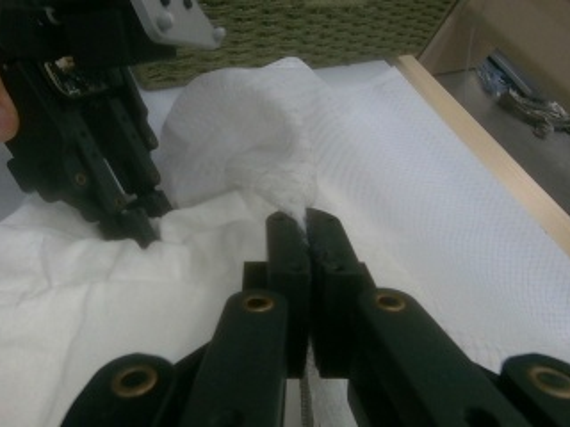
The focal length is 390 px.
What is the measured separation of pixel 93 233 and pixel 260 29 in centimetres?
23.4

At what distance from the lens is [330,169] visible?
34.0 centimetres

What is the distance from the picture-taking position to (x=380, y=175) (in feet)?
1.18

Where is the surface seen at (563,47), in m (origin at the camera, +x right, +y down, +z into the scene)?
(0.811, -0.487, 1.170)

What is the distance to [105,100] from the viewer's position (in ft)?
0.63

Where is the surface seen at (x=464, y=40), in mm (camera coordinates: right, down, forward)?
(680, -664, 1509)

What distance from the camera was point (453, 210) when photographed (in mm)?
366

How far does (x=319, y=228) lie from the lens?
0.322 feet

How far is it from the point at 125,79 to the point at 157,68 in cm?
12.6

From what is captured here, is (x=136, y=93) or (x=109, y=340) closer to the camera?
(x=109, y=340)

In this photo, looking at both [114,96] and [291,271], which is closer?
[291,271]

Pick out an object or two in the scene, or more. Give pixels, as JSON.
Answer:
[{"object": "cloth", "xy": [243, 134]}]

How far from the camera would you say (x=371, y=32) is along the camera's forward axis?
416mm

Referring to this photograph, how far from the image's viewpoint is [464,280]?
32.6 cm

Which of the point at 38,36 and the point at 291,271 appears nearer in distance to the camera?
the point at 291,271

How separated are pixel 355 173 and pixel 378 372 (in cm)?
29.9

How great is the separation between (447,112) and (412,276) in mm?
251

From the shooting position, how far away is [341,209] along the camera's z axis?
32.1 cm
